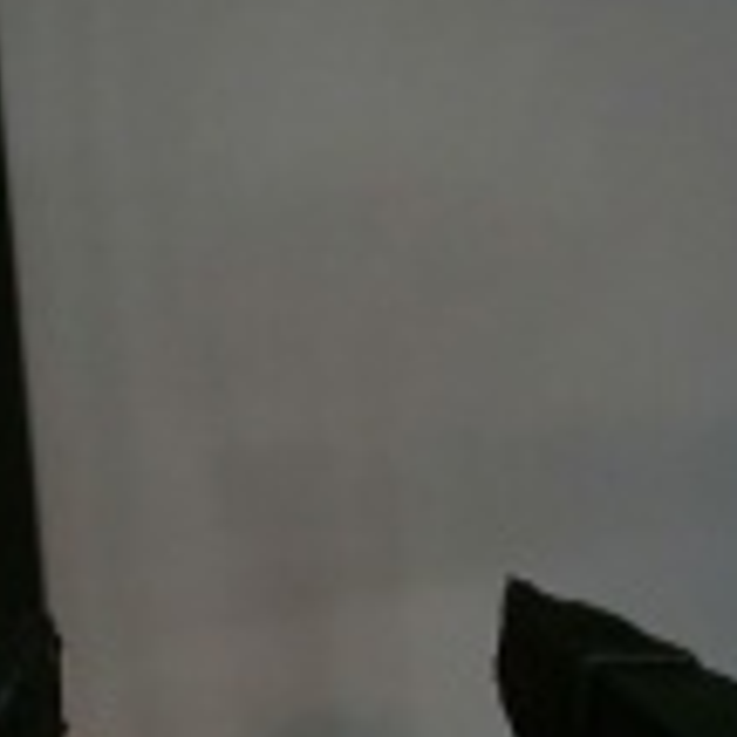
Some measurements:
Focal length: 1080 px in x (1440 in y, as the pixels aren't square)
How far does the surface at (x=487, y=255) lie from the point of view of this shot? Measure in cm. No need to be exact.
It's roughly 24 cm from the lens.
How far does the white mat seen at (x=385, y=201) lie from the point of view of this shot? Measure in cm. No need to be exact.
It's roughly 24 cm from the lens.
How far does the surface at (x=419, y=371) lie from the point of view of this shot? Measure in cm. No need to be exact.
It's roughly 24 cm from the lens.
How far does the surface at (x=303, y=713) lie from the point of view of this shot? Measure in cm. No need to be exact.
It's roughly 24 cm from the lens.
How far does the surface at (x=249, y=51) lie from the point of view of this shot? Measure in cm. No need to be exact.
It's roughly 24 cm from the lens.
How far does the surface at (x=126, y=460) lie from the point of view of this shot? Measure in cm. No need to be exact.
It's roughly 24 cm from the lens.
